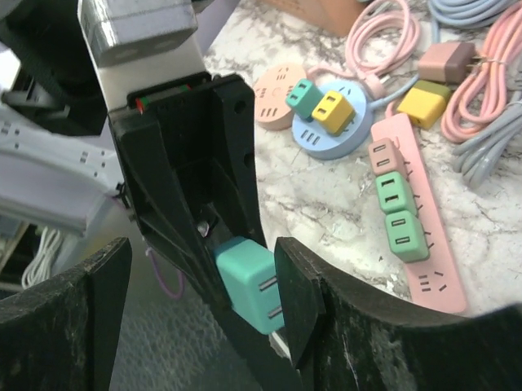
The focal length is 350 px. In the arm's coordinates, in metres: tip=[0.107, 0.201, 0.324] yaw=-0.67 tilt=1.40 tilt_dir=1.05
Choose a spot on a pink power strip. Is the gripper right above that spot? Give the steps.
Pink power strip: pixel (437, 292)
Where the gripper would land: (261, 263)
Offset right in the image ≈ 0.040 m
Offset up in the image ≈ 0.019 m (measured in the arm's xy plane; from this camera angle, the point appears below the landing spot)
Image right, in the arm's axes = (cos(yaw), sin(yaw)) = (cos(-0.67), sin(-0.67)) = (0.784, -0.621)
Image up, in the arm's axes = (-sin(yaw), cos(yaw)) = (0.621, 0.784)
Move = offset right × image right + offset up × image up = 0.040 × (0.784, -0.621) + 0.019 × (0.621, 0.784) = (0.043, -0.010) m
Target = tip + move = (0.107, 0.201) + (0.043, -0.010) = (0.150, 0.191) m
Length of the move = √(0.043² + (-0.010)²) = 0.044 m
Lined up (within 0.02 m)? 0.044 ≥ 0.02, so no
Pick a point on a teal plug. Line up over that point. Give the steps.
Teal plug: pixel (245, 261)
Where the gripper would land: (261, 263)
Offset right in the image ≈ -0.012 m
Offset up in the image ≈ 0.005 m
Image right, in the arm's axes = (cos(yaw), sin(yaw)) = (cos(-0.67), sin(-0.67)) = (0.784, -0.621)
Image up, in the arm's axes = (-sin(yaw), cos(yaw)) = (0.621, 0.784)
Move = offset right × image right + offset up × image up = -0.012 × (0.784, -0.621) + 0.005 × (0.621, 0.784) = (-0.006, 0.011) m
Target = tip + move = (0.107, 0.201) + (-0.006, 0.011) = (0.101, 0.212) m
Length of the move = √((-0.006)² + 0.011²) = 0.013 m
Lined up before moving (within 0.02 m)? 0.013 < 0.02, so yes
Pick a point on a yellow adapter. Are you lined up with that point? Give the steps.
Yellow adapter: pixel (422, 105)
Where the gripper would land: (261, 263)
Offset right in the image ≈ 0.079 m
Offset up in the image ≈ 0.226 m
Image right, in the arm's axes = (cos(yaw), sin(yaw)) = (cos(-0.67), sin(-0.67)) = (0.784, -0.621)
Image up, in the arm's axes = (-sin(yaw), cos(yaw)) = (0.621, 0.784)
Move = offset right × image right + offset up × image up = 0.079 × (0.784, -0.621) + 0.226 × (0.621, 0.784) = (0.202, 0.128) m
Target = tip + move = (0.107, 0.201) + (0.202, 0.128) = (0.309, 0.329) m
Length of the move = √(0.202² + 0.128²) = 0.239 m
Lined up (within 0.02 m)? 0.239 ≥ 0.02, so no
